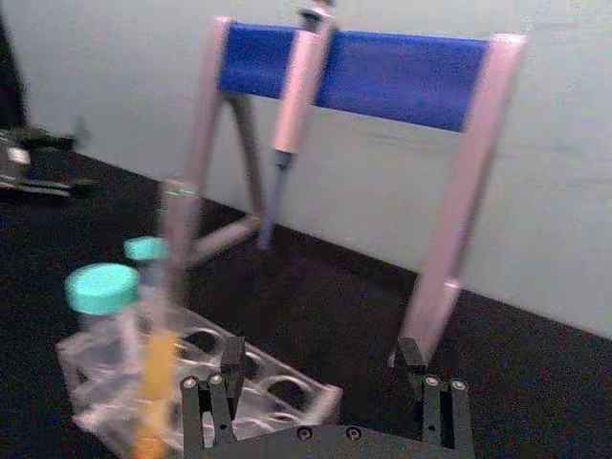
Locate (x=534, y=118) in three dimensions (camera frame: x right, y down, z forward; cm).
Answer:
(22.5, -10.9, 36.4)

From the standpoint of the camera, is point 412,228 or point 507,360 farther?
point 412,228

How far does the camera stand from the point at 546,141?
1.197 feet

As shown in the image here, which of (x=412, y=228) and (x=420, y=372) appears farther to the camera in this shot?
(x=412, y=228)

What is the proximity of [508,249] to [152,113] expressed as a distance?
0.590 metres

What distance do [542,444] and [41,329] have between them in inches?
16.80

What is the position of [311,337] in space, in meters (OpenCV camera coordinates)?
(0.007, 0.104, 0.364)

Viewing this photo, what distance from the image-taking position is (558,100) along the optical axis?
349 mm

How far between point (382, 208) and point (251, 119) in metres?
0.200

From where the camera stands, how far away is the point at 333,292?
43.0cm

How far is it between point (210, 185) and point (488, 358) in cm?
47.5

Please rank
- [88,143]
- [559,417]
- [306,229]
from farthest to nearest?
[88,143] → [306,229] → [559,417]

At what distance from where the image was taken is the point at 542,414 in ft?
0.991

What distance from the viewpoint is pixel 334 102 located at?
1.104ft

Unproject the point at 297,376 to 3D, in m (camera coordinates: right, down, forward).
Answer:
(-0.004, 0.089, 0.228)

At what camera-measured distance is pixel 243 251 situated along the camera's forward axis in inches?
19.55

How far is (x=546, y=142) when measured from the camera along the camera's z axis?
0.366m

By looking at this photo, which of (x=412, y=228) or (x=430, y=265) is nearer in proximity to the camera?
(x=430, y=265)

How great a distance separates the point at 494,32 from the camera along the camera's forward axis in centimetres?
35.7

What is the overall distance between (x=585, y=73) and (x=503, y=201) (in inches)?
5.32

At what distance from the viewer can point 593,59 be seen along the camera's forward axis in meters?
0.327

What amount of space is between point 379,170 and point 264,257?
182 millimetres

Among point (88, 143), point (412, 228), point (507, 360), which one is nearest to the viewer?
point (507, 360)
